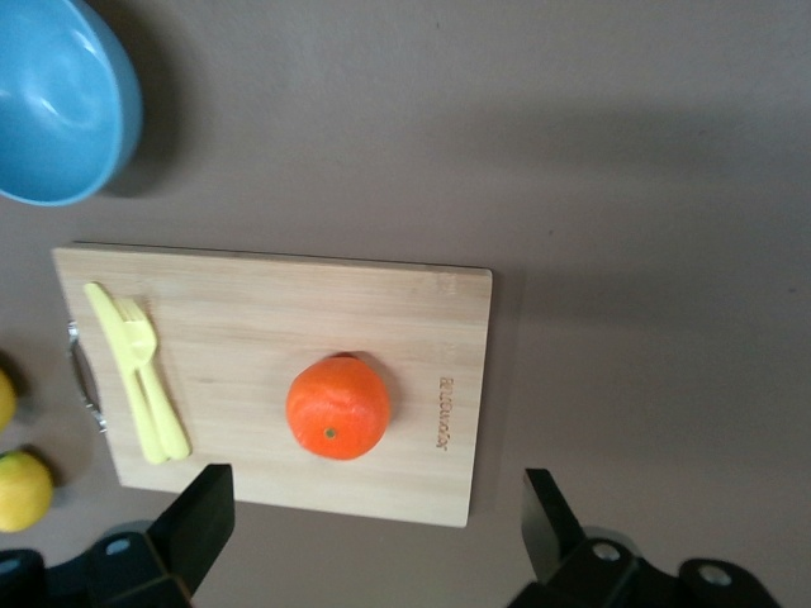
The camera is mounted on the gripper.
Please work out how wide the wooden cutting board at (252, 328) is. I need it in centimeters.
32.6 cm
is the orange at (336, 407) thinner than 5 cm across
no
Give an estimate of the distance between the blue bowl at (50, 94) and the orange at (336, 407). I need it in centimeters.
28.0 cm
